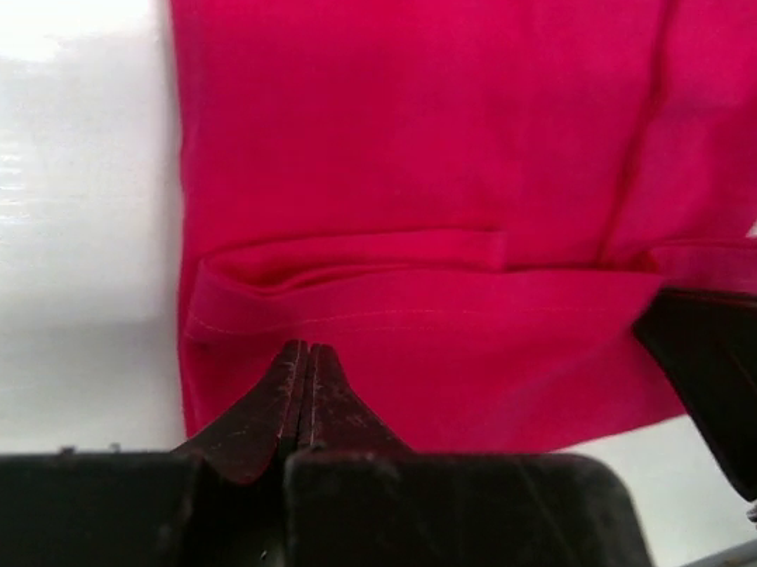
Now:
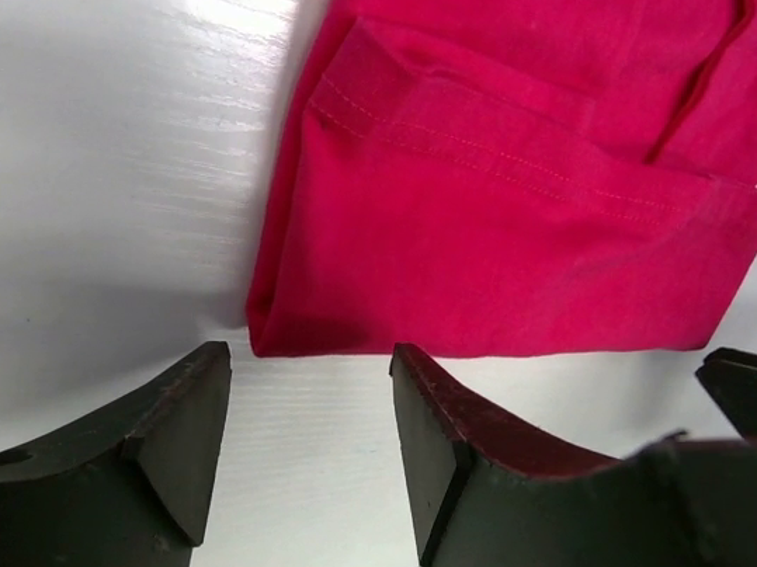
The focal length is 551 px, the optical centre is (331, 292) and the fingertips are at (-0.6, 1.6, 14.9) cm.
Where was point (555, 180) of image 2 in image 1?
[473, 316]
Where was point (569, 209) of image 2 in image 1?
[496, 337]
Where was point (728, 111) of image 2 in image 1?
[683, 174]
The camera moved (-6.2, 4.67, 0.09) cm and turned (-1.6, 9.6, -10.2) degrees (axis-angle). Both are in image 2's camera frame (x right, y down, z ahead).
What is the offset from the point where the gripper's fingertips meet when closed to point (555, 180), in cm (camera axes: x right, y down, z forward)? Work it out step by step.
Match in image 1: (473, 316)
Lens distortion: small
With the camera's turn undone = (473, 316) rotated by (1.6, -9.6, 10.2) degrees = (373, 316)
Shift in x = 373 - 555 = -182 px
Pixels from centre = 373 - 331 = 42 px
Depth = (focal length · move right - pixels from centre · move ahead) / shift = (551 · (-6.2) - 42 · 0.09) / (-182) = (-3416.2 - 3.78) / (-182) = -3419.98 / (-182) = 18.8 cm
Right of the camera = (x - centre x) · depth / focal length = (555 - 331) · 18.8 / 551 = 7.6 cm
Down from the camera = (y - centre y) · depth / focal length = (180 - 292) · 18.8 / 551 = -3.8 cm
From the fingertips = (right, down, depth) - fingertips = (7.6, -3.8, 18.8) - (-0.6, 1.6, 14.9) = (8.2, -5.4, 3.9) cm
Between the fingers? no
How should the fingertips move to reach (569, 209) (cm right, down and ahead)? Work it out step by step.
Match in image 1: (496, 337)
Lens distortion: small
With the camera's turn undone = (496, 337) rotated by (1.6, -9.6, 10.2) degrees = (391, 340)
Shift in x = 391 - 569 = -178 px
Pixels from centre = 391 - 331 = 60 px
Depth = (focal length · move right - pixels from centre · move ahead) / shift = (551 · (-6.2) - 60 · 0.09) / (-178) = (-3416.2 - 5.4) / (-178) = -3421.6 / (-178) = 19.2 cm
Right of the camera = (x - centre x) · depth / focal length = (569 - 331) · 19.2 / 551 = 8.3 cm
Down from the camera = (y - centre y) · depth / focal length = (209 - 292) · 19.2 / 551 = -2.9 cm
From the fingertips = (right, down, depth) - fingertips = (8.3, -2.9, 19.2) - (-0.6, 1.6, 14.9) = (8.9, -4.5, 4.3) cm
Between the fingers? no
